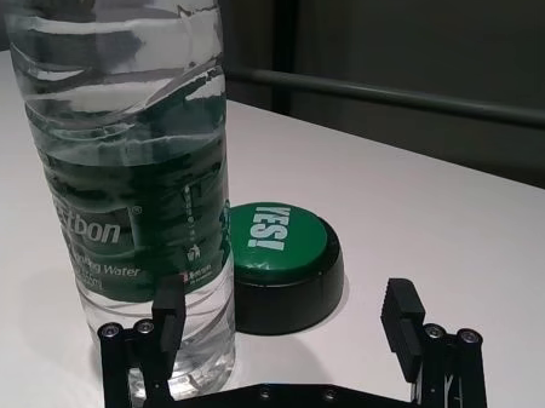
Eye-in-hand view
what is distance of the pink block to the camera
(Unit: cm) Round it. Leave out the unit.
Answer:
Not in this picture
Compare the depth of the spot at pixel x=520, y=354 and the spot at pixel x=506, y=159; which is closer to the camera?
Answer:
spot at pixel x=520, y=354
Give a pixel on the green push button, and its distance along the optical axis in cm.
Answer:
x=274, y=245, 25 centimeters
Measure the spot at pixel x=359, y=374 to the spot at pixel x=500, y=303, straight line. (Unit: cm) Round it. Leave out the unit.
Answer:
10
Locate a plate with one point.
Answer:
Not found
